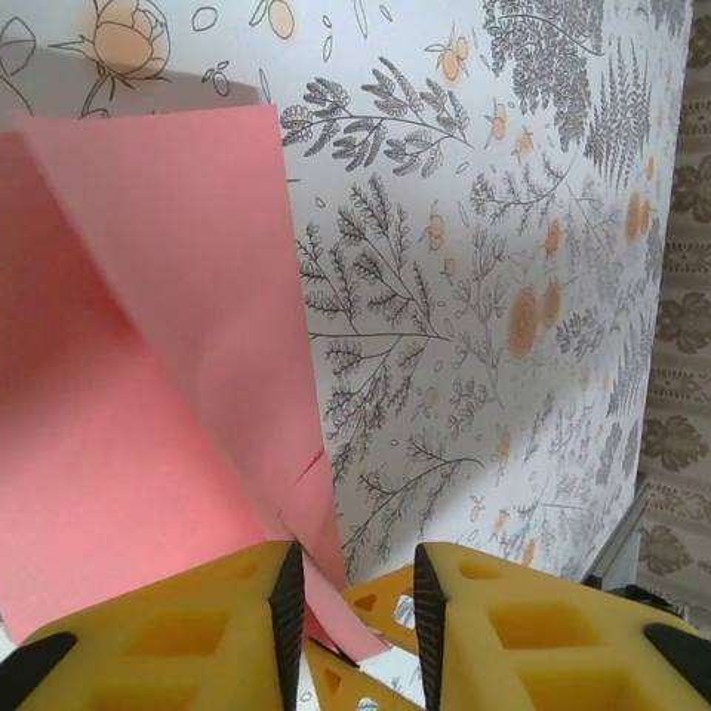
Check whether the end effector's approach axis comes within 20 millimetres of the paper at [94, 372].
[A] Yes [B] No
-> B
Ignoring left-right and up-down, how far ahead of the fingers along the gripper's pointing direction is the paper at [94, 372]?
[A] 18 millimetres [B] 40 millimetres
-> B
